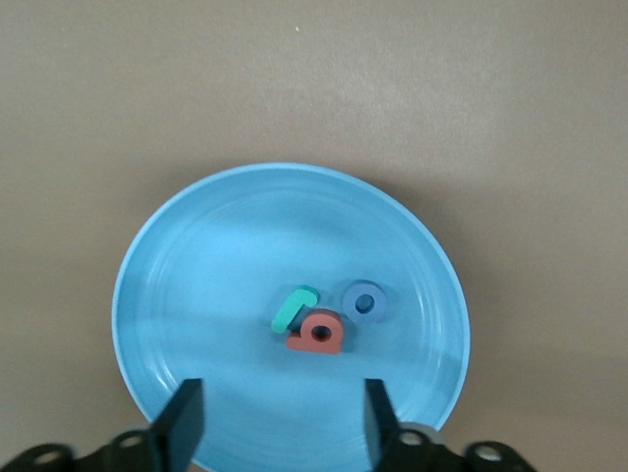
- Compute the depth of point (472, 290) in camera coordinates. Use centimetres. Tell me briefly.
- Maybe 23.6 cm.
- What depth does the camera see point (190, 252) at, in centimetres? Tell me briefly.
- Maybe 23.6 cm.
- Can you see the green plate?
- no
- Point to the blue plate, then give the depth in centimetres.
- (201, 291), 24.3 cm
